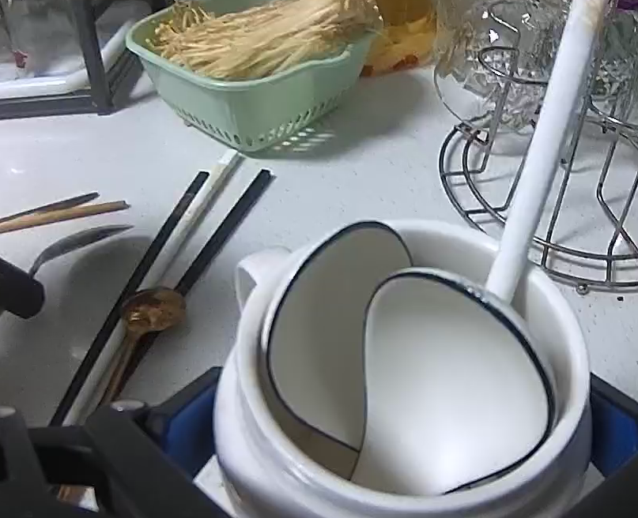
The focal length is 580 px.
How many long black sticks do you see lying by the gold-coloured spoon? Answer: There are two long black sticks by the spoon.
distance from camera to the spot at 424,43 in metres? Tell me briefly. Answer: 0.416 m.
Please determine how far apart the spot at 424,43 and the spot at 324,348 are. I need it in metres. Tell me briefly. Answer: Somewhere around 0.372 m.
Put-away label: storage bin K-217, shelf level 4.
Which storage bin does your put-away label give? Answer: Bin K-217
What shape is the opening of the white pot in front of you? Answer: Round
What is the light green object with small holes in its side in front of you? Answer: A plastic basket
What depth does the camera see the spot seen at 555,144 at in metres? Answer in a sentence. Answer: It's about 0.094 m away.
